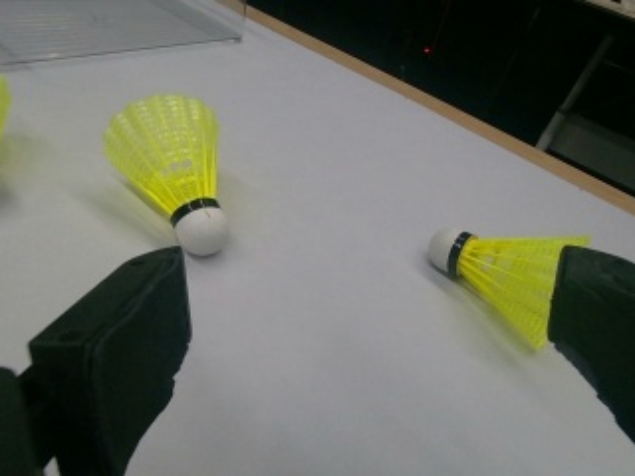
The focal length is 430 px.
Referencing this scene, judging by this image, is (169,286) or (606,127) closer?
(169,286)

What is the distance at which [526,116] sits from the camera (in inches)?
64.30

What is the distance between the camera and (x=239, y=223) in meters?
0.255

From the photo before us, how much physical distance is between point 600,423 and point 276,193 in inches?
8.57

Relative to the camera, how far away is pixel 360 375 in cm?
19.4

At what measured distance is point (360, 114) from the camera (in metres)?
0.408

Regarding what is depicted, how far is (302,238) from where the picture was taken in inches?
10.11

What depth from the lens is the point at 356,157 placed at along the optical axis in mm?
343

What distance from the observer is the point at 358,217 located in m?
0.285

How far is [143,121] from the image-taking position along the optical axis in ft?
0.732

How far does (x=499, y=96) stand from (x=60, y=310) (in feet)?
6.046

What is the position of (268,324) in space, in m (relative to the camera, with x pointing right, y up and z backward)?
(-0.023, -0.041, -0.205)

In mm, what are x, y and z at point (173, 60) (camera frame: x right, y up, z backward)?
(-136, 168, -410)

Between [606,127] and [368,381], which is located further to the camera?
[606,127]

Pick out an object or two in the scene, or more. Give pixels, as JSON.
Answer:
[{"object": "clear plastic tray", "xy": [68, 24]}]

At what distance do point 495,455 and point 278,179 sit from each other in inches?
8.06

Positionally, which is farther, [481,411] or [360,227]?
[360,227]

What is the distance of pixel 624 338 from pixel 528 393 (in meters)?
0.155
